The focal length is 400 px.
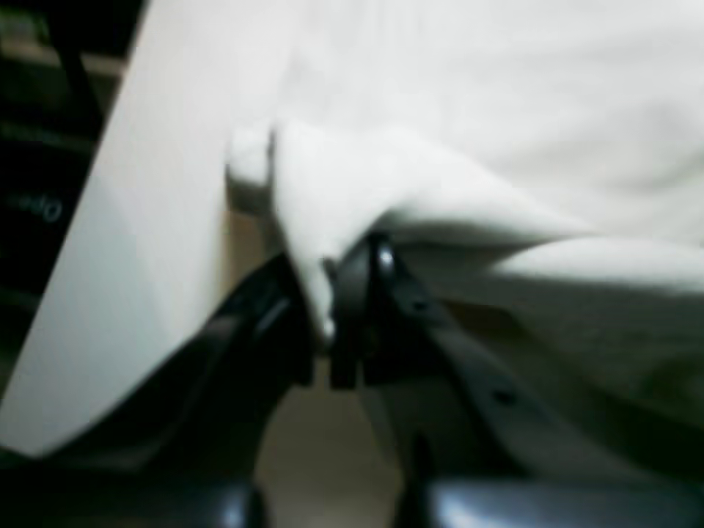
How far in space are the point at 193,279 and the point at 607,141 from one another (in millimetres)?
284

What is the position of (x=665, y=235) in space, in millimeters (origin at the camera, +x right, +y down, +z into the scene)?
(180, -16, 237)

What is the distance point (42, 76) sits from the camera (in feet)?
2.75

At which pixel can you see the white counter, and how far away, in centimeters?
(148, 243), 28.8 centimeters

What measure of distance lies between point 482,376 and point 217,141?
0.949ft

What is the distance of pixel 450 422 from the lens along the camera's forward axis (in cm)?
6.9

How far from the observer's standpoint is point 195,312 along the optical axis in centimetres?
27.4

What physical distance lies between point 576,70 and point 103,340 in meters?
0.37

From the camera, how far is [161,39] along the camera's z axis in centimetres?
32.4

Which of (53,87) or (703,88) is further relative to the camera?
(53,87)

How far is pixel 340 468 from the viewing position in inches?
9.52

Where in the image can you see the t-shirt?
(515, 146)

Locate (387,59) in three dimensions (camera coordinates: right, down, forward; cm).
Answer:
(2.4, -14.2, 27.9)

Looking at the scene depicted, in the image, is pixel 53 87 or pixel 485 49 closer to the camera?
pixel 485 49

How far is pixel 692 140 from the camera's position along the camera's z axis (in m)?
0.25

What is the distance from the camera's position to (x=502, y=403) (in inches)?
2.48

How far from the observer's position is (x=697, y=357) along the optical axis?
19.9cm

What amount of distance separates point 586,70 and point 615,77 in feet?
0.06
